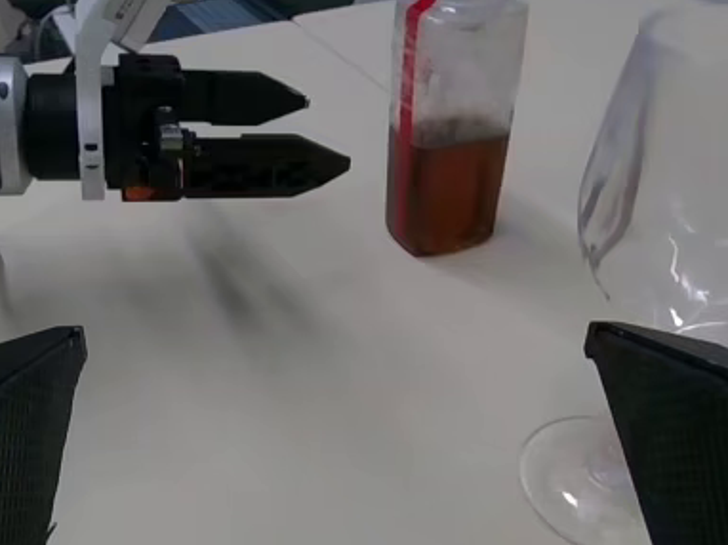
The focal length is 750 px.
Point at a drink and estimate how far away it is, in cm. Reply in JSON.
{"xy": [444, 187], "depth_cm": 37.2}
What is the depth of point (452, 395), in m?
0.32
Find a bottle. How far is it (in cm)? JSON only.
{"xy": [460, 35], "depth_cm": 32.6}
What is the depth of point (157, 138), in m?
0.31
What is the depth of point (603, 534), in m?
0.27
